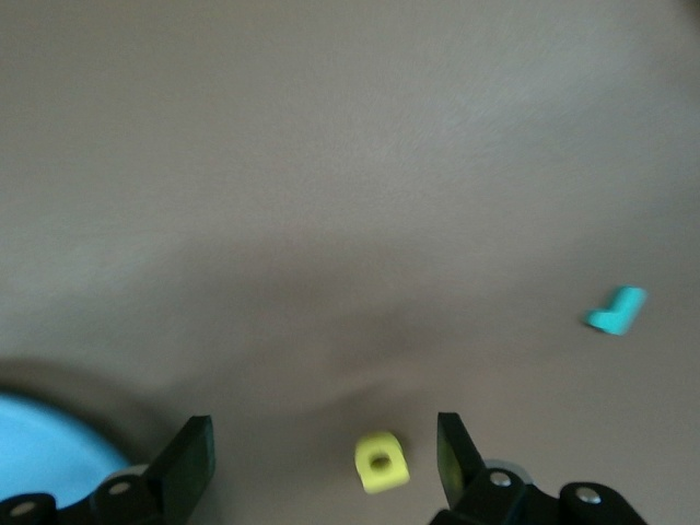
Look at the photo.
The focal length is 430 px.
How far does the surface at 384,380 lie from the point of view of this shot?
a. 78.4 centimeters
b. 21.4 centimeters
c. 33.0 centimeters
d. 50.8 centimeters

b

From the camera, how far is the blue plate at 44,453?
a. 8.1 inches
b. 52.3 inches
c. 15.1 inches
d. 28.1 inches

a

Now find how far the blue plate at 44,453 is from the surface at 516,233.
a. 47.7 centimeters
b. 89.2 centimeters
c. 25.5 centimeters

c

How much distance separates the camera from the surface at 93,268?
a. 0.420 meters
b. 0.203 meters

b

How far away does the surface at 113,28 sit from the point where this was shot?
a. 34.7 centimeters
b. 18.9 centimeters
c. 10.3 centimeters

b

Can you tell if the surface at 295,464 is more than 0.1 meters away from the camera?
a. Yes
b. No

a

